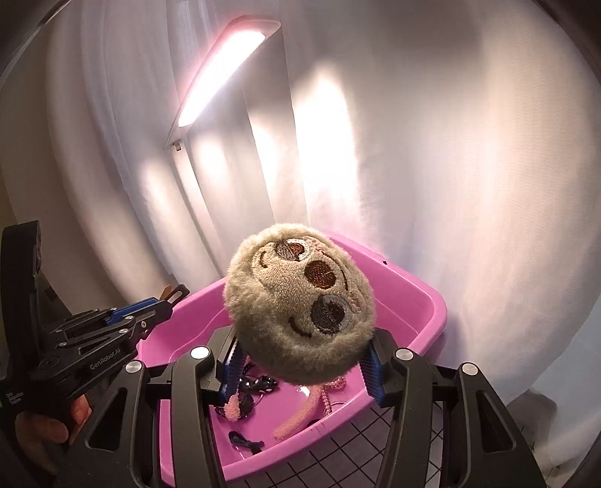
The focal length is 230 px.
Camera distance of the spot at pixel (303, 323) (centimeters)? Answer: I'd say 8.0 centimeters.
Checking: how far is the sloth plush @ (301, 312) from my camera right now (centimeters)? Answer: About 8.2 centimeters.
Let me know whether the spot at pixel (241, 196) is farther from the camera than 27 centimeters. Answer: yes
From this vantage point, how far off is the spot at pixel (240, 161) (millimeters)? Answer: I'd estimate 439 millimeters.
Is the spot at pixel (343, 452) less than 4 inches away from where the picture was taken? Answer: no
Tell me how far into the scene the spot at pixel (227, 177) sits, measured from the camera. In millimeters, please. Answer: 420 millimeters, roughly.
